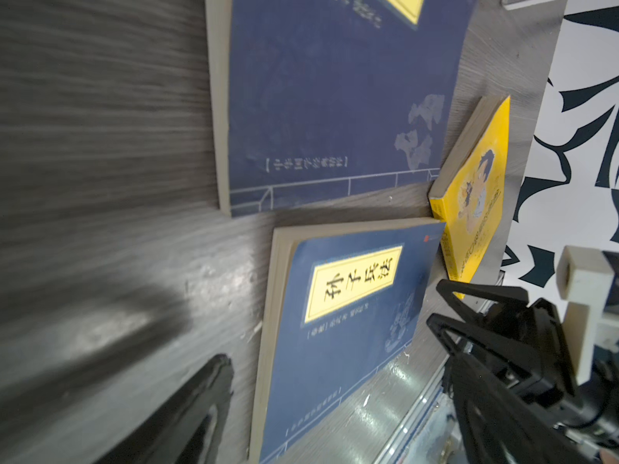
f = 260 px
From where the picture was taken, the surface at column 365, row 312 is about 18.3 cm away.
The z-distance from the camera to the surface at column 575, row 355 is 17.6 cm.
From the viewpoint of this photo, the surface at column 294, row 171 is 11.3 cm away.
